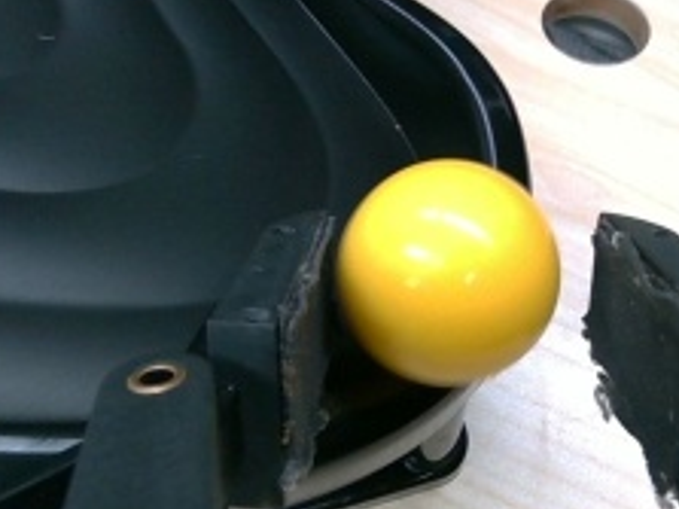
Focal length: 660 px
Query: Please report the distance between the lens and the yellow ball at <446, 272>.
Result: Around 9.0 cm.
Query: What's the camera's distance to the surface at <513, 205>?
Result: That's 9.5 cm.
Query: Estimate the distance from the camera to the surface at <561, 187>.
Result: I'd estimate 25.1 cm.
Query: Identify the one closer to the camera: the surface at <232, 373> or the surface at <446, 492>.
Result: The surface at <232, 373> is closer.
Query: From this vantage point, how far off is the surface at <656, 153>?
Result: Approximately 25.4 cm.
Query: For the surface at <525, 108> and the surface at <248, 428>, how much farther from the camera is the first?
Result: 19.3 cm, approximately.
